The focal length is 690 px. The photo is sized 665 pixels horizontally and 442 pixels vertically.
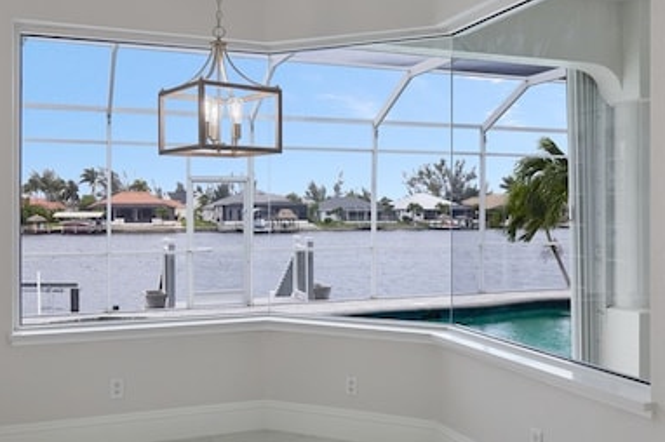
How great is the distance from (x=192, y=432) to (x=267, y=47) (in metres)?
2.31

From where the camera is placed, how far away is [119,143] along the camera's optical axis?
13.3 ft

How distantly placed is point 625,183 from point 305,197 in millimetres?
2039

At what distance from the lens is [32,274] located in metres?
3.83

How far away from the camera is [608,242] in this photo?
2.76 meters

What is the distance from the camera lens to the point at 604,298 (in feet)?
9.12

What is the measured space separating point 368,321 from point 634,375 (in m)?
1.72

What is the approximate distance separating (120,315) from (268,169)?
1.24 meters

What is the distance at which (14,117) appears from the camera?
3.67 metres

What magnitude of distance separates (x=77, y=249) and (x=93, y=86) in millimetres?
963

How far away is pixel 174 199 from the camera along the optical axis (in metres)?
4.14

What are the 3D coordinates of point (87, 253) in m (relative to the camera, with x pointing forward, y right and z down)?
(4.00, -1.44, 0.19)

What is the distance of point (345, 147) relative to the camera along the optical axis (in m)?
4.18

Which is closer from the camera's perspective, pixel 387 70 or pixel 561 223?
pixel 561 223

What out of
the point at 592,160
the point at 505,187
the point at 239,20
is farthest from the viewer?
the point at 239,20

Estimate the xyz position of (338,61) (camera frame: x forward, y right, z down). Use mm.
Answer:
(4119, 35, -964)

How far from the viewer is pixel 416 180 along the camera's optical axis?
401cm

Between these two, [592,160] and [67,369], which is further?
[67,369]

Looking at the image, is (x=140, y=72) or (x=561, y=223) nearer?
(x=561, y=223)

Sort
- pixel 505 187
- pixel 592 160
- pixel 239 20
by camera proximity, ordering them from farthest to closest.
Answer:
1. pixel 239 20
2. pixel 505 187
3. pixel 592 160

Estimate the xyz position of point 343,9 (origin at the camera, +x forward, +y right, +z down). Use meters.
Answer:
(3.90, 0.06, -1.21)

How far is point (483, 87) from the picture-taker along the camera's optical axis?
3511mm

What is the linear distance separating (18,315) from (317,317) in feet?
5.55
